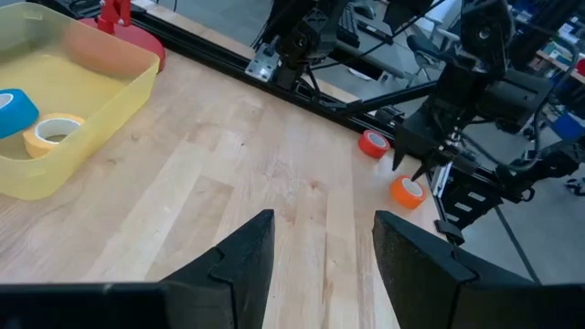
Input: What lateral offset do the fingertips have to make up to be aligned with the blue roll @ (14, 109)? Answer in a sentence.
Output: It comes to 29.9 cm left.
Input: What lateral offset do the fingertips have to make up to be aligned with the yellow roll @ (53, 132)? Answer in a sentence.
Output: It comes to 28.8 cm left.
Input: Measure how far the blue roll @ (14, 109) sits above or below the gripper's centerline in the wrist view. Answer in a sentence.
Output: That's 0.9 cm up, gripper frame.
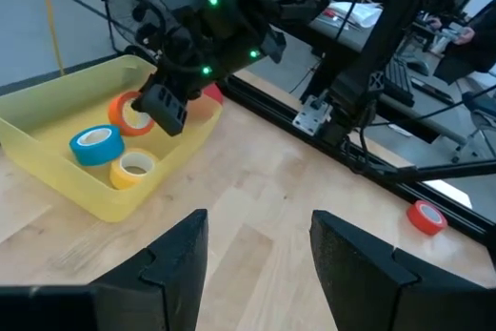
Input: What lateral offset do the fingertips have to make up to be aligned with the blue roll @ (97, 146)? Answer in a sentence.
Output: It comes to 16.7 cm left.
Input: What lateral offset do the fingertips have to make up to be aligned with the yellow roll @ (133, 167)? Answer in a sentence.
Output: It comes to 13.4 cm left.
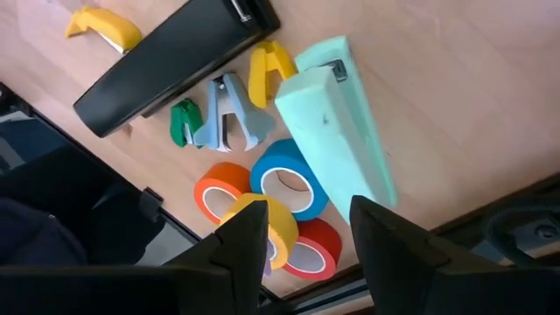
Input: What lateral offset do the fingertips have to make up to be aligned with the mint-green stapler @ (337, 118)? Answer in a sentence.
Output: It comes to 1.6 cm right.
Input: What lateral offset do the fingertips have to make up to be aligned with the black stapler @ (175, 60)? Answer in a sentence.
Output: It comes to 6.9 cm left.
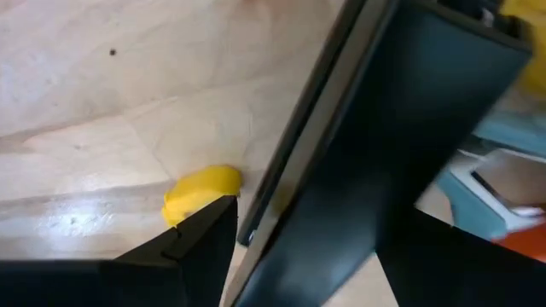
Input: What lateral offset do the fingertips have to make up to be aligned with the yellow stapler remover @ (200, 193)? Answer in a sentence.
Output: It comes to 4.5 cm left.
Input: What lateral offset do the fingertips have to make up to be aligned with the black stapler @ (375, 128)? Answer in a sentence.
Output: It comes to 1.1 cm right.
